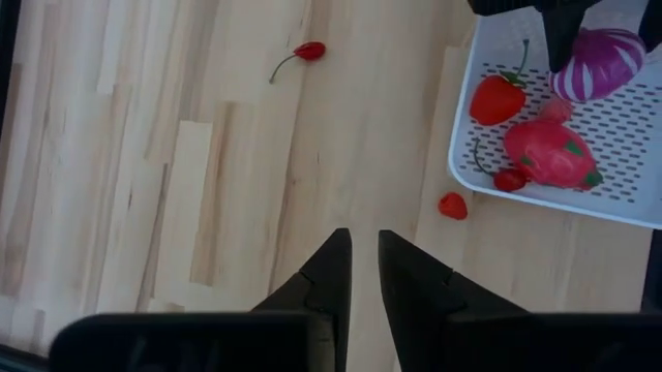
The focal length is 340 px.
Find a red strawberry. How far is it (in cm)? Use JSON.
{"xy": [497, 98], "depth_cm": 28.6}
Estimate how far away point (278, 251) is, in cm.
35.2
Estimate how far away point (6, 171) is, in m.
0.421
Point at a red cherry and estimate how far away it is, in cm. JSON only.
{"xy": [309, 52], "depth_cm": 34.4}
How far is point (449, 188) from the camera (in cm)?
32.2
